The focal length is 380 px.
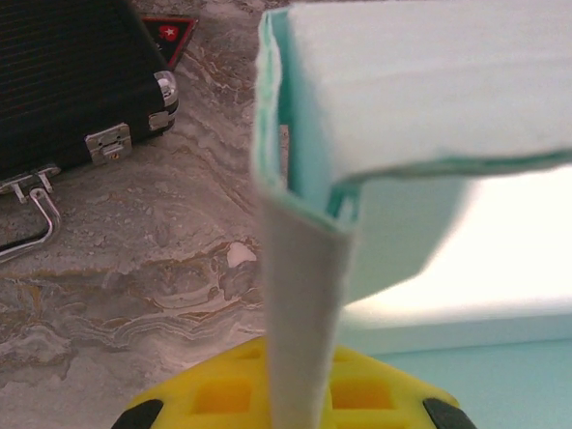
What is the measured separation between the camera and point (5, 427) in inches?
8.40

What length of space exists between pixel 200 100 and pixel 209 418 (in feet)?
0.931

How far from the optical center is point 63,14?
0.221 metres

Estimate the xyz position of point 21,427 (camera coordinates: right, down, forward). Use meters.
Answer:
(-0.153, 0.123, 0.216)

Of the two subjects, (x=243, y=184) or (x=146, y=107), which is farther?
(x=243, y=184)

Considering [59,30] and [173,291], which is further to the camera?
[173,291]

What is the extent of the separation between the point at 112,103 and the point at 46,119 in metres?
0.035

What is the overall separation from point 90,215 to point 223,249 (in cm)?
9.4

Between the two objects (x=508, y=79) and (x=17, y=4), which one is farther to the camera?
(x=17, y=4)

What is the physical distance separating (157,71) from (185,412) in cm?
21.6

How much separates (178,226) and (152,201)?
0.026 metres

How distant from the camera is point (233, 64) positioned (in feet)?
1.069

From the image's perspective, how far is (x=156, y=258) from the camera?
26.4 centimetres

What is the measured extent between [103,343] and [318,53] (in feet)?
0.802

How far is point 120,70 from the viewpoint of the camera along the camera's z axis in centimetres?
22.3

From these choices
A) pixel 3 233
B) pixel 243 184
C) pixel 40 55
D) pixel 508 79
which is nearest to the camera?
pixel 508 79

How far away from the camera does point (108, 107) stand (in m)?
0.218

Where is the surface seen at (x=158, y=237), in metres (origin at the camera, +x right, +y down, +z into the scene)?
(-0.090, 0.016, 0.268)

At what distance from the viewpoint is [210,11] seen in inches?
13.10

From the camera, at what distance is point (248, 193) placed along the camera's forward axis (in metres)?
0.298

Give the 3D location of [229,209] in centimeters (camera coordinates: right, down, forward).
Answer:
(-4.3, -0.4, 29.0)

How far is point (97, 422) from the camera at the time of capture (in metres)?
0.227

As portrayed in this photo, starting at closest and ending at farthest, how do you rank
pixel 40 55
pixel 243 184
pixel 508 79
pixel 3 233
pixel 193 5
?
pixel 508 79, pixel 40 55, pixel 3 233, pixel 243 184, pixel 193 5
